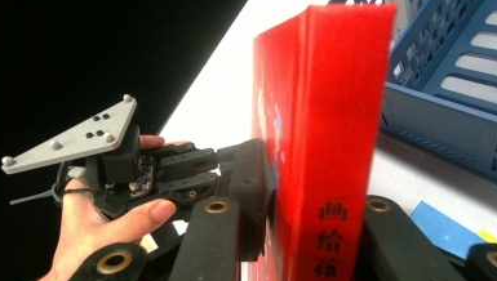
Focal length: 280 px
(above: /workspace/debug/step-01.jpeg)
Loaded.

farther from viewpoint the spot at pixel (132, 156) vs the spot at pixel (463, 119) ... the spot at pixel (132, 156)
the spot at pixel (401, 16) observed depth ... 204 mm
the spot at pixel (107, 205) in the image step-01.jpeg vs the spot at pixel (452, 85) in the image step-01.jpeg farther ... the spot at pixel (452, 85) in the image step-01.jpeg
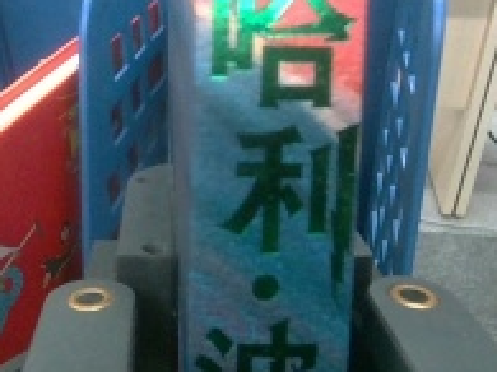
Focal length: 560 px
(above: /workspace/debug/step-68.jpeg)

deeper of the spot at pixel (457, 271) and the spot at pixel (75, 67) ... the spot at pixel (457, 271)
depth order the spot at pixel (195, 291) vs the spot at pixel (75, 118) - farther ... the spot at pixel (75, 118)
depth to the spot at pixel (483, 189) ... 1727 mm
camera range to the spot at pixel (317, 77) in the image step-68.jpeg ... 60 mm
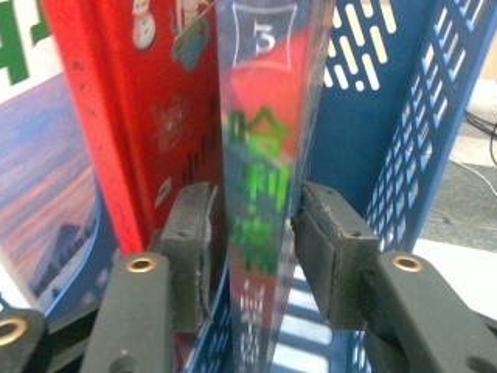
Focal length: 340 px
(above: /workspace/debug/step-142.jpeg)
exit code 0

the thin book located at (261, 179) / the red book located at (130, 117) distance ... 43 mm
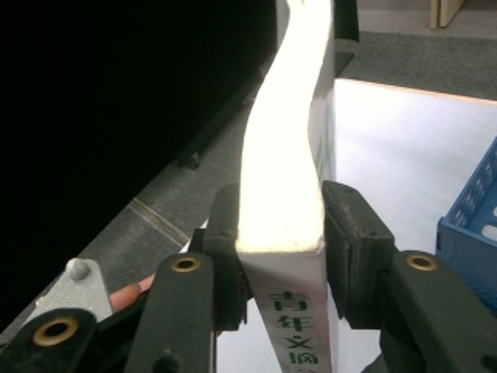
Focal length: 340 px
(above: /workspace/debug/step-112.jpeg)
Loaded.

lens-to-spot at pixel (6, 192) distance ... 1008 mm
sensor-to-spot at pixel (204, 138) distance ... 1547 mm
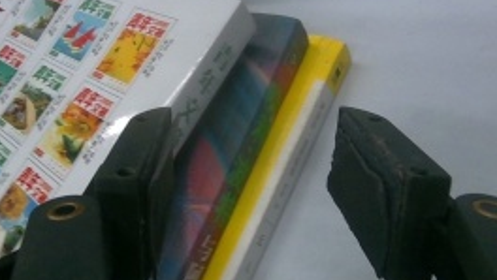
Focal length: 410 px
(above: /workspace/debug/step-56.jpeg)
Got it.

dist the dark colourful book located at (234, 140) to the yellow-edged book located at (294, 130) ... 26 mm
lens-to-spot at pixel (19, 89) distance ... 179 mm
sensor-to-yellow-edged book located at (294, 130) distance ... 162 mm
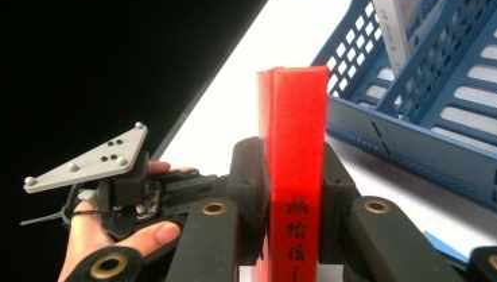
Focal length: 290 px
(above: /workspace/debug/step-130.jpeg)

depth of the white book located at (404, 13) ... 201 mm
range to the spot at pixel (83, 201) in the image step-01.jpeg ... 213 mm
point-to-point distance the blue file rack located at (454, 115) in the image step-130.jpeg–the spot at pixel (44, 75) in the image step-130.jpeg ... 1192 mm
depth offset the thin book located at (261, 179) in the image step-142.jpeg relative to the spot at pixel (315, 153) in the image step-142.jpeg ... -220 mm
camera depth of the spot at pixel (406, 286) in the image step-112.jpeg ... 63 mm
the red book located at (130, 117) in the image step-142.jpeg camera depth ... 90 mm
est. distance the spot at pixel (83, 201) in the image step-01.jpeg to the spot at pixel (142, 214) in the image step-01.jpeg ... 50 mm
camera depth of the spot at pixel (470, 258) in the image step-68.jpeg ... 1478 mm
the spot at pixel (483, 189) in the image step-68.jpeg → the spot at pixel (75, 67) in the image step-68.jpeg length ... 1737 mm
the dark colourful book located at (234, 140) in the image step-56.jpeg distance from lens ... 151 mm
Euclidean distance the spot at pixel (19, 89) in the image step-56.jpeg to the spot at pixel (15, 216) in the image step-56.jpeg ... 59 mm
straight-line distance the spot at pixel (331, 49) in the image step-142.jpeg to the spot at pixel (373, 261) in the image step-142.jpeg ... 194 mm
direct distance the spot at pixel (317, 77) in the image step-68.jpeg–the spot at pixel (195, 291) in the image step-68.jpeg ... 27 mm
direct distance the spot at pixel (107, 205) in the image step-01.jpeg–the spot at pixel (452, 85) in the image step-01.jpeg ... 309 mm
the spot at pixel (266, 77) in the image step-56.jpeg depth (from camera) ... 157 mm
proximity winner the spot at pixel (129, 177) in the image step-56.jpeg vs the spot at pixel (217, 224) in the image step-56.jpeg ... the spot at pixel (129, 177) in the image step-56.jpeg
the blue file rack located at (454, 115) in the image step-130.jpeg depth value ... 267 mm
